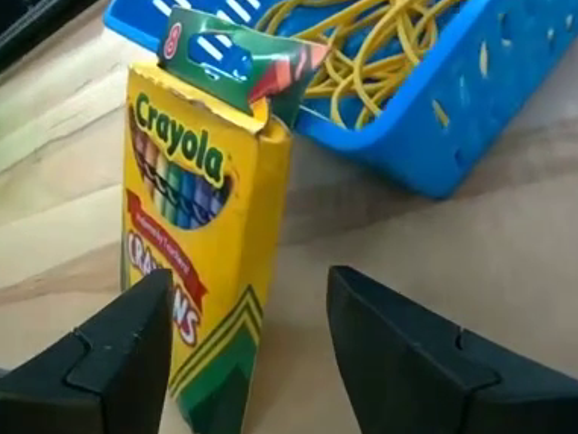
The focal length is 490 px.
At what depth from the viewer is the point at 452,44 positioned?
3.62 inches

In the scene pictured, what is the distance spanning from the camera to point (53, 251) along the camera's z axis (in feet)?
0.82

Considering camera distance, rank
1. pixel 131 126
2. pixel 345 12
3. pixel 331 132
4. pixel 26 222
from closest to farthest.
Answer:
1. pixel 331 132
2. pixel 131 126
3. pixel 345 12
4. pixel 26 222

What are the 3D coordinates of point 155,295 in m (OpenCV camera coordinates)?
(-0.024, 0.014, 0.086)

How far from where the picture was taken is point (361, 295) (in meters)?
0.09

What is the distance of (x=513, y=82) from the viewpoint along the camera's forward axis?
0.412 ft

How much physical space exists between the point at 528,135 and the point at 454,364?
0.293 ft

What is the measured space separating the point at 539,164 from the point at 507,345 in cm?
4.6

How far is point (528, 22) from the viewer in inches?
4.46

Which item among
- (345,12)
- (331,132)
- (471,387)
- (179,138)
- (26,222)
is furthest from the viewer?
(26,222)

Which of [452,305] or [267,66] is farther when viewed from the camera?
[452,305]

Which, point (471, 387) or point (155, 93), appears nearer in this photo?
point (471, 387)

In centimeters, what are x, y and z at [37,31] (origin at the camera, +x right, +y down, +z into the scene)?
(-21.3, -15.8, 39.0)

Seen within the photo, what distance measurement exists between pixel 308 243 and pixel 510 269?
58 millimetres

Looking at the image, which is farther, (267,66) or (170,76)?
(170,76)

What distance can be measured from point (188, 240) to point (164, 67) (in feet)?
0.17

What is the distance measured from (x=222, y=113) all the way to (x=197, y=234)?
0.105 ft

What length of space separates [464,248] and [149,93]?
94 mm

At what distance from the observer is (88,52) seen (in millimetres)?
327

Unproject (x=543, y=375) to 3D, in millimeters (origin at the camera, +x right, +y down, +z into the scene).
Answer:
(32, 20, 68)

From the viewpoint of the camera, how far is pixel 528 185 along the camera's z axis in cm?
13.2

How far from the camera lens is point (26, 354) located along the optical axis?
226 mm

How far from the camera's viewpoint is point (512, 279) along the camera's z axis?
12.6cm
